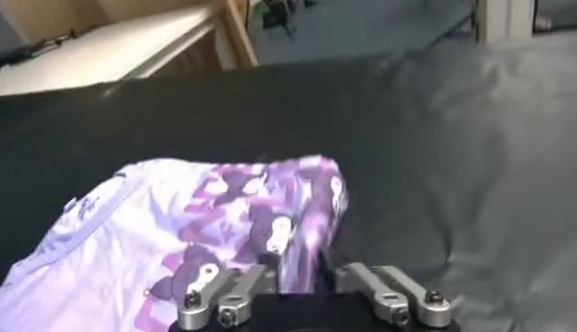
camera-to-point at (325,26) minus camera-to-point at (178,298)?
118.0 in behind.
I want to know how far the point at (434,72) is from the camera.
Around 16.7 in.
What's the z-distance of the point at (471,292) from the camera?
About 8.5 in.
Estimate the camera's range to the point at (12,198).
It's roughly 19.1 in from the lens.
